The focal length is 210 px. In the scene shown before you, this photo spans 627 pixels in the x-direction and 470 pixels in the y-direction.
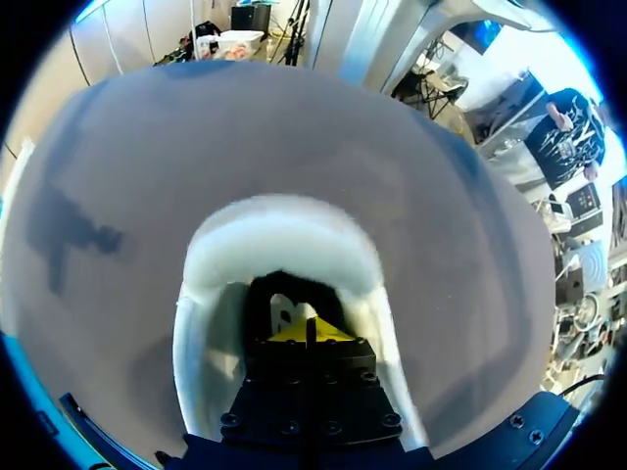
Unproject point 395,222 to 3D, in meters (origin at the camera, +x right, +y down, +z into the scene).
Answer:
(0.078, -0.016, 0.184)

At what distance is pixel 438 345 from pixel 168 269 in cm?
25.3

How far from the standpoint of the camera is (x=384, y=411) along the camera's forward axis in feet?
0.149

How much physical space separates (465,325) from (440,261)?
85 millimetres

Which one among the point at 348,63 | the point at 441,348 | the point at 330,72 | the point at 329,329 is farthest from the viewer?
the point at 330,72

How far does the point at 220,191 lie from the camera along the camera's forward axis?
160mm

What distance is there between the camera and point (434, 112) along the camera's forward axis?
154.4 cm

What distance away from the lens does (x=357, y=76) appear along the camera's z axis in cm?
44.3

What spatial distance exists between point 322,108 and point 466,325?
303 millimetres

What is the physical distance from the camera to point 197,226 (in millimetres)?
148

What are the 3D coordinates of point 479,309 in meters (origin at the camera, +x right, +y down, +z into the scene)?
(0.204, 0.085, 0.180)

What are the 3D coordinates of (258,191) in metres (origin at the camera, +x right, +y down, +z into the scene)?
(-0.045, -0.041, 0.166)

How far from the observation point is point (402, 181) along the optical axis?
0.200m

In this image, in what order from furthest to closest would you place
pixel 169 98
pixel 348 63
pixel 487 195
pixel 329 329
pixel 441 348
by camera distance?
1. pixel 348 63
2. pixel 487 195
3. pixel 169 98
4. pixel 441 348
5. pixel 329 329

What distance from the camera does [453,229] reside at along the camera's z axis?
199mm

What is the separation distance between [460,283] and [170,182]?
31.2cm

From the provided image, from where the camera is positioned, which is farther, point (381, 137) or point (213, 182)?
point (381, 137)

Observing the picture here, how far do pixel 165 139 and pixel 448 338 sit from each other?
365 millimetres

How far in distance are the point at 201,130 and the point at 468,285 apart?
34.0cm

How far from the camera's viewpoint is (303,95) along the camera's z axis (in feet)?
0.696

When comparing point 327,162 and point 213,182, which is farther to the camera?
point 327,162

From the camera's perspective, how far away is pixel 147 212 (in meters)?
0.141
